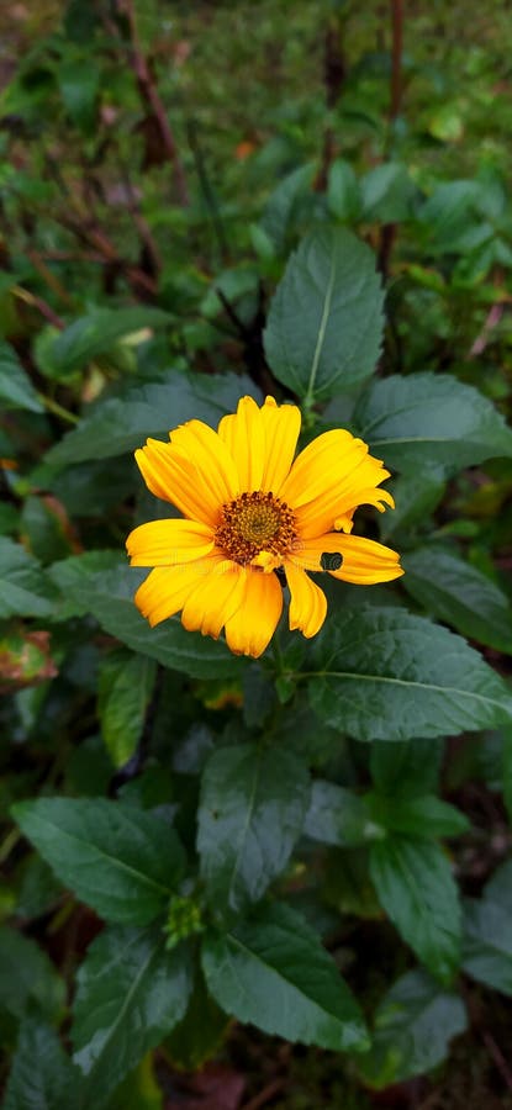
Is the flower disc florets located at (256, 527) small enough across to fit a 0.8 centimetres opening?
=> nope
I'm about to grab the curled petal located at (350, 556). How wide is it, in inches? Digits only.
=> 0.4
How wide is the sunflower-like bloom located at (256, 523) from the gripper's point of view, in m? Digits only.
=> 0.064
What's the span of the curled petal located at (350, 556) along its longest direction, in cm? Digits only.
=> 2.4
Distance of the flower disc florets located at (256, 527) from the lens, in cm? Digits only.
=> 25.9
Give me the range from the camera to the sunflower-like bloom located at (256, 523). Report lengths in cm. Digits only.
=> 26.0
